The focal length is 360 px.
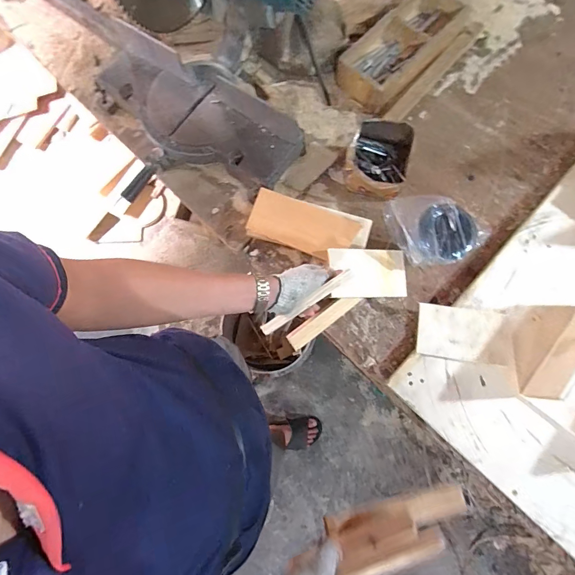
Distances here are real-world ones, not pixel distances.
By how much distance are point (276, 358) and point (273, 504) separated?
51.8 cm

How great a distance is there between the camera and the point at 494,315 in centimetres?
61.6

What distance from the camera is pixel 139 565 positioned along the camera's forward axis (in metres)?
0.273

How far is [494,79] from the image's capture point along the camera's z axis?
76.5 centimetres

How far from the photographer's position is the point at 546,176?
0.712 meters

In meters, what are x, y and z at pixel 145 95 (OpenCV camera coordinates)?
(-0.298, -0.403, 0.745)

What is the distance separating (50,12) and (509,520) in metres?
2.010

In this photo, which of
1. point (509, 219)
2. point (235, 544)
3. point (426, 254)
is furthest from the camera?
point (509, 219)

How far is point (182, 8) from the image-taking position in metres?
0.569

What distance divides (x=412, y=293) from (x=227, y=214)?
0.403 m

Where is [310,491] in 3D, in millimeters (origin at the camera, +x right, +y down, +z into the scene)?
(84, 734, 1278)

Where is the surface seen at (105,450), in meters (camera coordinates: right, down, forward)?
(-0.133, 0.119, 0.260)

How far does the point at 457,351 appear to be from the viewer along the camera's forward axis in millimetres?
609

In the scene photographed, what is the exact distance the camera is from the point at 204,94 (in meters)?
0.735

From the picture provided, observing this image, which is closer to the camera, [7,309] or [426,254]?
[7,309]

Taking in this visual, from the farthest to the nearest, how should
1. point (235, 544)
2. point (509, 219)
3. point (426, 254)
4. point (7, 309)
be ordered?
point (509, 219), point (426, 254), point (235, 544), point (7, 309)

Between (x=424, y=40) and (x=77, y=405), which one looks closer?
(x=77, y=405)

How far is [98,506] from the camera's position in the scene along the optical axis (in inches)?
9.28

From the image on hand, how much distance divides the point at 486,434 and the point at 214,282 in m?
0.503

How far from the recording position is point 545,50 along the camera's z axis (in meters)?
0.770

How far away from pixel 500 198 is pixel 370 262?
0.994 ft

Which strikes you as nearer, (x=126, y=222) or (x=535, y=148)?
(x=535, y=148)

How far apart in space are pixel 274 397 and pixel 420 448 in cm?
55.7
